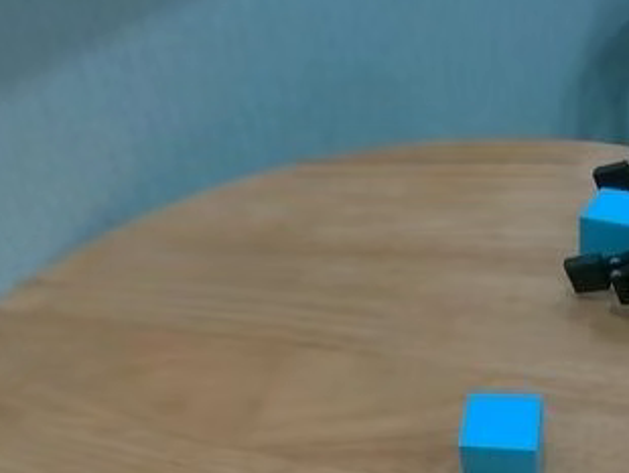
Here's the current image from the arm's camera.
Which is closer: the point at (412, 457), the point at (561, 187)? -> point at (412, 457)
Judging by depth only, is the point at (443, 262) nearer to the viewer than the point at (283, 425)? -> no
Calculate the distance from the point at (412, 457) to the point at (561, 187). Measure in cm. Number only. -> 23
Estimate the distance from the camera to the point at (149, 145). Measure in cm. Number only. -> 62
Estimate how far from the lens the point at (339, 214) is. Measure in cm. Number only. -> 53
